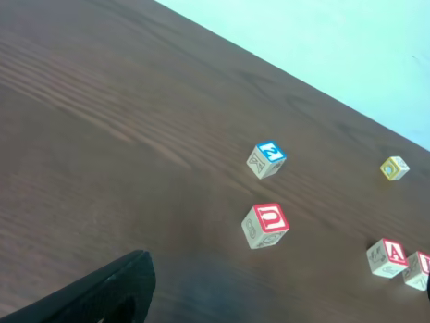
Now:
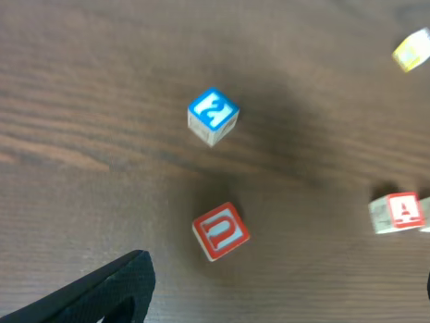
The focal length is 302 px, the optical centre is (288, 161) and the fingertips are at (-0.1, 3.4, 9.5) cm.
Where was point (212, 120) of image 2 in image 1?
[269, 156]
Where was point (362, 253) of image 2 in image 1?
[361, 283]
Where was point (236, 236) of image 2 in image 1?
[280, 224]
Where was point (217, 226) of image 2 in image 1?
[268, 214]
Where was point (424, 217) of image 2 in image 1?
[409, 266]
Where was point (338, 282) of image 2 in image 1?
[344, 298]
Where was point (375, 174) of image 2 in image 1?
[370, 234]
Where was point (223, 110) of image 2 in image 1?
[277, 154]
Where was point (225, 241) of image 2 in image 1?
[273, 224]
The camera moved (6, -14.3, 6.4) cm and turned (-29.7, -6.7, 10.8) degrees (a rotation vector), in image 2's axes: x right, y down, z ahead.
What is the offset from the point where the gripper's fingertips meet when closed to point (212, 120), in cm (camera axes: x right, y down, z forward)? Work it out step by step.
In image 1: (269, 156)
Lens distortion: small
With the camera's turn undone = (269, 156) rotated by (29.7, 6.7, -10.8) degrees = (287, -16)
Shift in y = -16 - 120 = -136 px
Pixels from centre = -16 - 161 = -177 px
Depth = (focal length * move down - pixels from centre * move ahead) / shift = (302 * (-14.3) - (-177) * 6.4) / (-136) = (-4318.6 - (-1132.8)) / (-136) = -3185.8 / (-136) = 23.4 cm
Right of the camera = (x - centre x) * depth / focal length = (212 - 288) * 23.4 / 302 = -5.9 cm
Down from the camera = (y - centre y) * depth / focal length = (120 - 161) * 23.4 / 302 = -3.2 cm
Offset = (right, down, depth) - fingertips = (-5.9, -3.2, 23.4) - (-0.1, 3.4, 9.5) = (-5.8, -6.6, 13.9) cm
Between the fingers? no
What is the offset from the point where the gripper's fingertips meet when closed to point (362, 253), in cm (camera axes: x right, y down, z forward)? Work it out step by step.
In image 1: (361, 283)
Lens distortion: small
With the camera's turn undone = (361, 283) rotated by (29.7, 6.7, -10.8) degrees = (402, 103)
Shift in y = 103 - 253 = -150 px
Pixels from centre = 103 - 161 = -58 px
Depth = (focal length * move down - pixels from centre * move ahead) / shift = (302 * (-14.3) - (-58) * 6.4) / (-150) = (-4318.6 - (-371.2)) / (-150) = -3947.4 / (-150) = 26.3 cm
Right of the camera = (x - centre x) * depth / focal length = (362 - 288) * 26.3 / 302 = 6.4 cm
Down from the camera = (y - centre y) * depth / focal length = (253 - 161) * 26.3 / 302 = 8.0 cm
Offset = (right, down, depth) - fingertips = (6.4, 8.0, 26.3) - (-0.1, 3.4, 9.5) = (6.5, 4.6, 16.8) cm
Between the fingers? no
